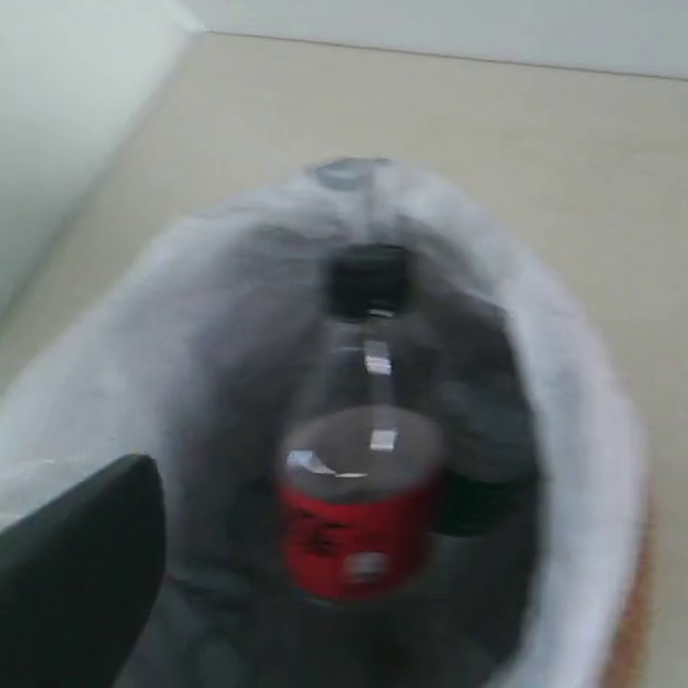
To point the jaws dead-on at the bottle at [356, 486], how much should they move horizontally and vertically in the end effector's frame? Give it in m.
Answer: 0.032 metres left, 0.078 metres down.
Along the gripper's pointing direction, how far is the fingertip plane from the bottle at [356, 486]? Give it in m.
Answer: ~0.121 metres.
